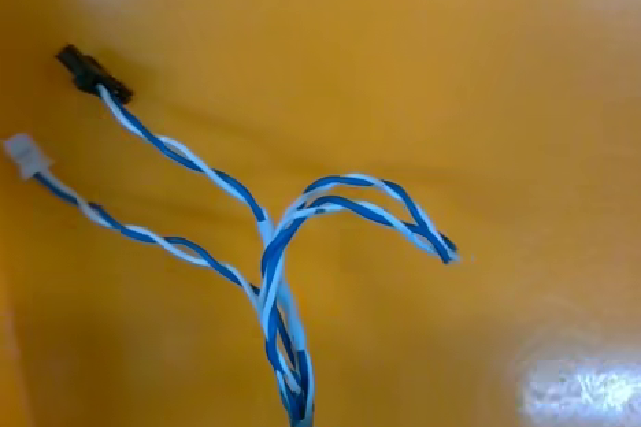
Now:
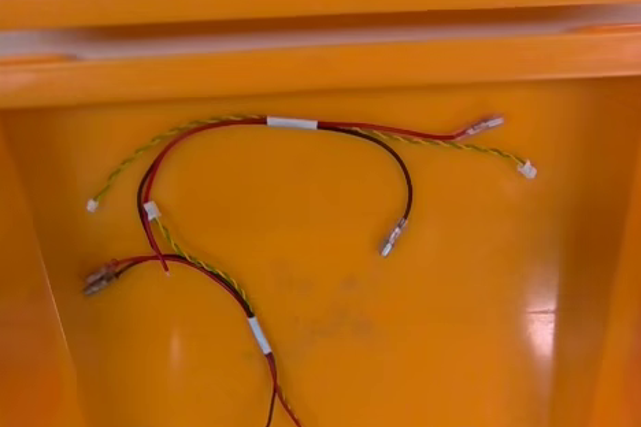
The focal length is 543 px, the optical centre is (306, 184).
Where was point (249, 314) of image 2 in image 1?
out of view
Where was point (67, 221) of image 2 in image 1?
out of view
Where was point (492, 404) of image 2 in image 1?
out of view
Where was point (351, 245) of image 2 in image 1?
out of view
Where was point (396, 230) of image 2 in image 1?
out of view
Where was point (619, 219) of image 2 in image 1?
out of view
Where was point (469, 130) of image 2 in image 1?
out of view
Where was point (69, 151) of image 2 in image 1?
out of view
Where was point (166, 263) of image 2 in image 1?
out of view
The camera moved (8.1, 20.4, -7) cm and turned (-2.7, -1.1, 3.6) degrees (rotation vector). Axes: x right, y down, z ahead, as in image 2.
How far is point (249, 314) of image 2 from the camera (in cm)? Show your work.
In image 1: out of view, so can't triangulate
Depth ≈ 29.0 cm
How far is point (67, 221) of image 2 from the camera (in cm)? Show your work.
In image 1: out of view, so can't triangulate
Depth ≈ 27.4 cm
